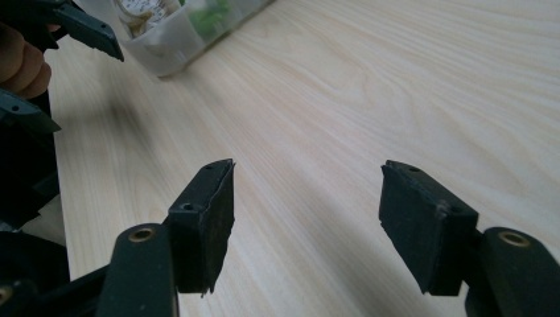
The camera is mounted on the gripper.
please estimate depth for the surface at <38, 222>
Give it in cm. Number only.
36.3

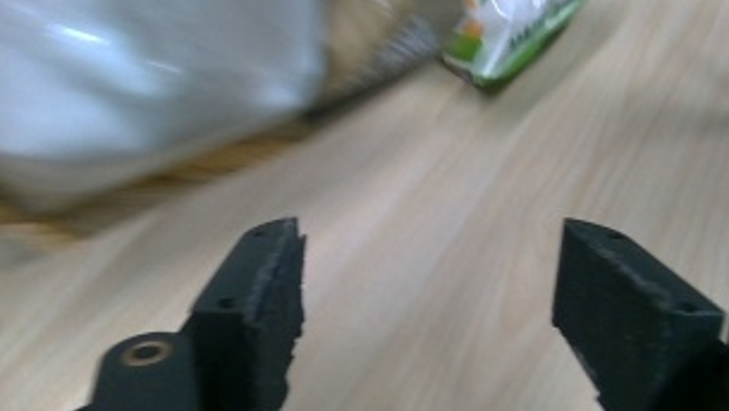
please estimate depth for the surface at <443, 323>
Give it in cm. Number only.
18.9

